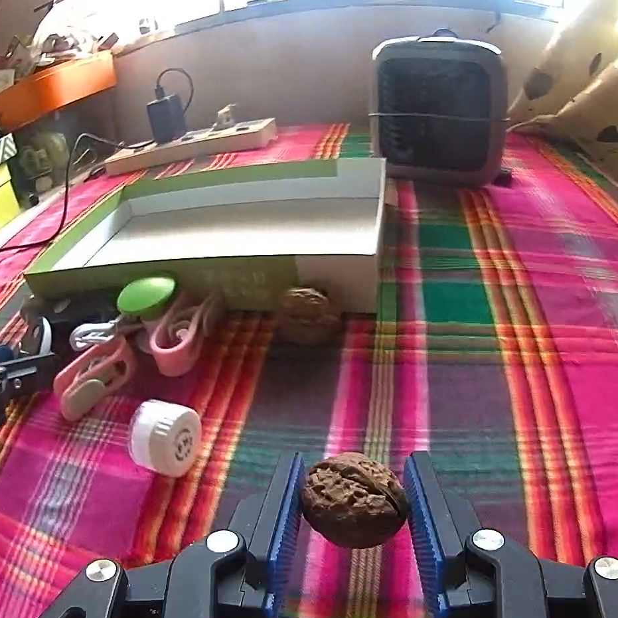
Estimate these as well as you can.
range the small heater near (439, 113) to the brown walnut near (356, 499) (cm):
30.4
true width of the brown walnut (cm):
2.5
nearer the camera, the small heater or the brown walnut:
brown walnut
